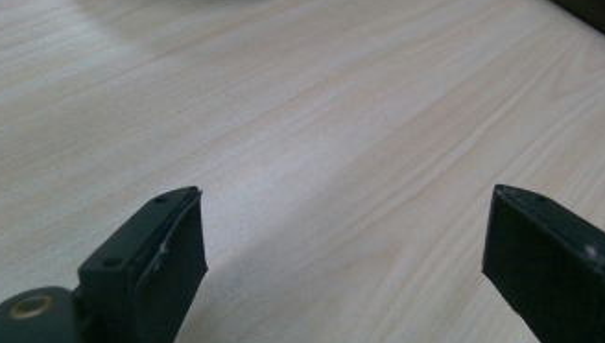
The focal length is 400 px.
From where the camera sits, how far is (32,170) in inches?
5.19

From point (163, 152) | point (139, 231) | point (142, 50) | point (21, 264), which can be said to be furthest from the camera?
point (142, 50)

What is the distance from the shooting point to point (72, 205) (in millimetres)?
129

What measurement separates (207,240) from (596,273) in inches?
4.19

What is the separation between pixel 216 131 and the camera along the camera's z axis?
156 mm

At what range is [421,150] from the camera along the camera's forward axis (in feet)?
0.58

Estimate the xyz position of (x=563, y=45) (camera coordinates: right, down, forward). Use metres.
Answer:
(0.158, -0.077, 0.242)

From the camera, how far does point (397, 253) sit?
14.8 centimetres

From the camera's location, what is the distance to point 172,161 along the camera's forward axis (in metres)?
0.14

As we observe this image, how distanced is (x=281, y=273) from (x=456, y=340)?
6.5cm

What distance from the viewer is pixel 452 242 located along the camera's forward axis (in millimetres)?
156

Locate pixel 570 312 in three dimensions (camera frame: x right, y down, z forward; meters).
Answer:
(0.048, 0.025, 0.070)

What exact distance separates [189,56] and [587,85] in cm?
21.9

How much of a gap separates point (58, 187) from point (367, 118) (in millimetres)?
122

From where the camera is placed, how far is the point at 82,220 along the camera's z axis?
12.8 centimetres

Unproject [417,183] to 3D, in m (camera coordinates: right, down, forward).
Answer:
(0.048, 0.005, 0.166)

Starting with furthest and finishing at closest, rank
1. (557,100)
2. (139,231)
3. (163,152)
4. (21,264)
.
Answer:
(557,100) > (163,152) > (21,264) > (139,231)

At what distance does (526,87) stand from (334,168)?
12.8cm

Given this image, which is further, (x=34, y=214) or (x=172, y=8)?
(x=172, y=8)

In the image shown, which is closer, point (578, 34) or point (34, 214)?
point (34, 214)

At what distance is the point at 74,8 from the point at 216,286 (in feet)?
0.43

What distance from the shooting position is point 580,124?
0.691 ft

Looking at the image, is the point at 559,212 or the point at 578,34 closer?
the point at 559,212
